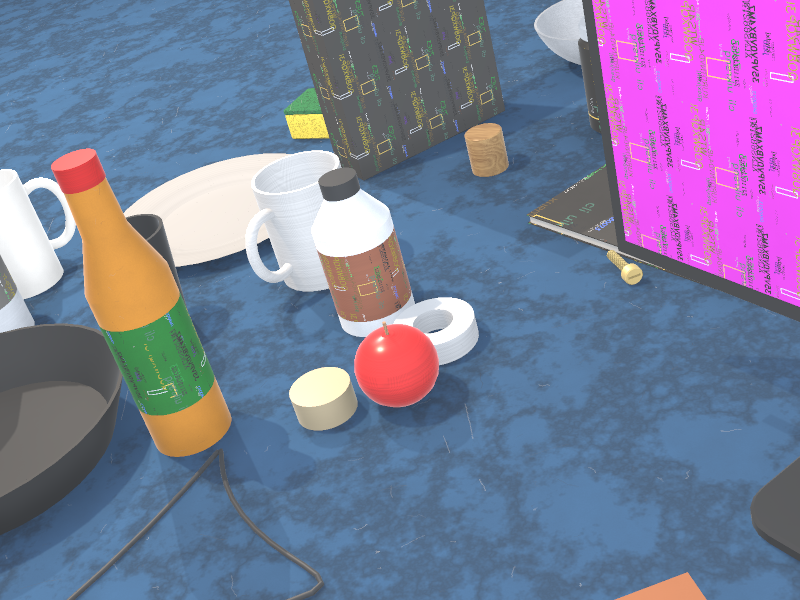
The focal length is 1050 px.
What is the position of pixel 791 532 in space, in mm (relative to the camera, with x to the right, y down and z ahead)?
(213, 127, 570)

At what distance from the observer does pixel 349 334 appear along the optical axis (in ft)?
2.81

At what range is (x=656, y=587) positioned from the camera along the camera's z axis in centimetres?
54.1

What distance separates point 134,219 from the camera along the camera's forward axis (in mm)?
911

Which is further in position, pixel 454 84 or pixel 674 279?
pixel 454 84

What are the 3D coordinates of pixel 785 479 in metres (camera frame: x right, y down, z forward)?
(0.222, 0.103, 0.602)

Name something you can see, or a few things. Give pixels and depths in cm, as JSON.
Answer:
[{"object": "bottle", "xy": [142, 316], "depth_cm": 70.8}, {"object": "cap", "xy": [323, 398], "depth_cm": 75.2}]

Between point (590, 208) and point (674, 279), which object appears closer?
point (674, 279)

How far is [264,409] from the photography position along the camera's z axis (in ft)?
2.61

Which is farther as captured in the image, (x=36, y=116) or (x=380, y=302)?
(x=36, y=116)

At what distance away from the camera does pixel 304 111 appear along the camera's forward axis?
119.9cm

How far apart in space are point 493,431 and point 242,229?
43.8cm

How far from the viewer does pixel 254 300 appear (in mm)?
938

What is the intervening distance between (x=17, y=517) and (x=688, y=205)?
0.50 meters

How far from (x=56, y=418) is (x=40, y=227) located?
0.27 meters

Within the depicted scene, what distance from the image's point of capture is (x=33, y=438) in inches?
32.69

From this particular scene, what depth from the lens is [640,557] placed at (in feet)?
1.95

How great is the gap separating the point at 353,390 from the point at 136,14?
1.36 metres
